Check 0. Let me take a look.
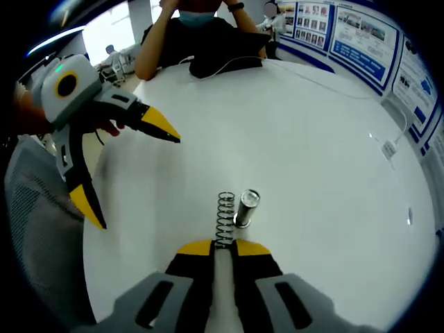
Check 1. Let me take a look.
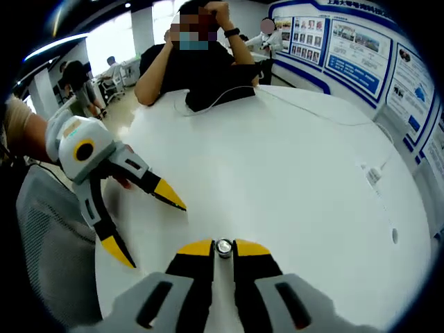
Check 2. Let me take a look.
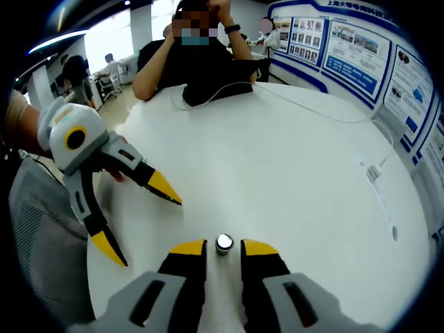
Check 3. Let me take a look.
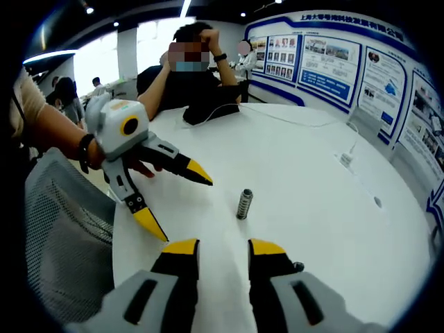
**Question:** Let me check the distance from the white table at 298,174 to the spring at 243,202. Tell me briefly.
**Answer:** Looks like 7.1 inches.

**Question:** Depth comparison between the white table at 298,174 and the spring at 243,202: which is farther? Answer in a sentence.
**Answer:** The white table is further away.

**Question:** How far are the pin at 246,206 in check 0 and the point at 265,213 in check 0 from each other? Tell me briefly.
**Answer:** Roughly 2.5 inches in a straight line.

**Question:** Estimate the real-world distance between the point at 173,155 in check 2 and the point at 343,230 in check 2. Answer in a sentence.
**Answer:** My estimate is 12.2 inches.

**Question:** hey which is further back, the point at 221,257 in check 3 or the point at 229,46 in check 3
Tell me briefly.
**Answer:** The point at 229,46 in check 3.

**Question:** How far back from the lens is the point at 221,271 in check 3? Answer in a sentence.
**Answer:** I'd say 6.0 inches.

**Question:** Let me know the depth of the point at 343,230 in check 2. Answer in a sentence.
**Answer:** I'd estimate 6.3 inches.

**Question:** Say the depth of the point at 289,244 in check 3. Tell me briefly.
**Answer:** 7.0 inches, roughly.

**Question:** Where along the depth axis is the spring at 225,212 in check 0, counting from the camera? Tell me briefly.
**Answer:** Approximately 5.4 inches.

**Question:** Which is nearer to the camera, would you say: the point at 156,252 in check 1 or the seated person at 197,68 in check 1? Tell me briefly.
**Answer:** Should be the point at 156,252 in check 1.

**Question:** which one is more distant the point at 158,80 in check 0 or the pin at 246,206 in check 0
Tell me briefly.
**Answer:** the point at 158,80 in check 0

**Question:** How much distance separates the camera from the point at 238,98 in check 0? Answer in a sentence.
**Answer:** It's roughly 9.9 inches from the lens.

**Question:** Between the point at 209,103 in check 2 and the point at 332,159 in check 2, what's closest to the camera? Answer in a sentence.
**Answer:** The point at 332,159 in check 2 is closest.

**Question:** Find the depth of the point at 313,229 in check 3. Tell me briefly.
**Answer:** 7.7 inches.

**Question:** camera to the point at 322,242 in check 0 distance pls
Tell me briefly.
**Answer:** Estimated at 4.5 inches.

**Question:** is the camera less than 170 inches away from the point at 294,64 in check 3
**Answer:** Yes

